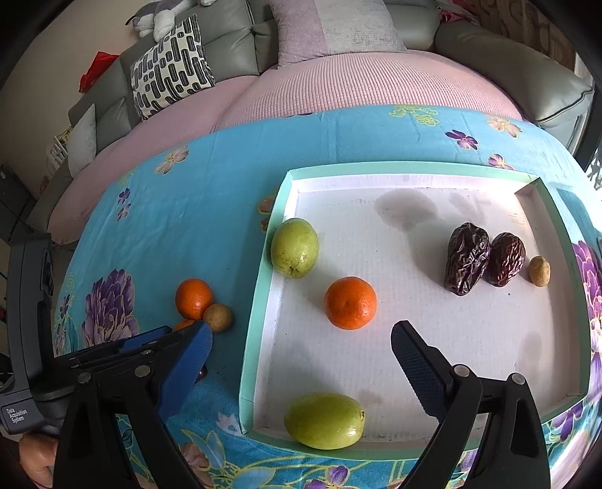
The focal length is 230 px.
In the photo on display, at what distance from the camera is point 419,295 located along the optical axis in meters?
0.16

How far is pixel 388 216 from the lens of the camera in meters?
0.19

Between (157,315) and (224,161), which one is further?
(224,161)

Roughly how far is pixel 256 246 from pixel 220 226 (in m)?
0.06

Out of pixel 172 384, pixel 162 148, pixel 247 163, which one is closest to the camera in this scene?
pixel 172 384

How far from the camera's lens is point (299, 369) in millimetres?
155

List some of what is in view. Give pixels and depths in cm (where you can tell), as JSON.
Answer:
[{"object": "white tray", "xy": [260, 301], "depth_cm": 16.5}, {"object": "small brown fruit", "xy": [539, 271]}]

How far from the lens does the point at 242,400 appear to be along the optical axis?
129mm

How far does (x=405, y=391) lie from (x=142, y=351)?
0.562ft

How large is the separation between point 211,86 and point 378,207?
0.83 m

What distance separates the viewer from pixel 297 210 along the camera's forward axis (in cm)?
22.4

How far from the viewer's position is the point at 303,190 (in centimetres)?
22.9

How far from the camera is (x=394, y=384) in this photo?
0.434 feet

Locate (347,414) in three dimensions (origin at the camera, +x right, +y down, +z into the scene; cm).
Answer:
(2.7, 8.7, 10.6)

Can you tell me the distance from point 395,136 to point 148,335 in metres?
0.35

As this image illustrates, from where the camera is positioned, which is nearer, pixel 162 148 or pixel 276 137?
pixel 276 137

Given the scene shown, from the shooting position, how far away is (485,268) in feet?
0.48

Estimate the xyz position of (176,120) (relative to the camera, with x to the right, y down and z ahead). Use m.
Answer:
(-0.371, -0.415, 0.528)
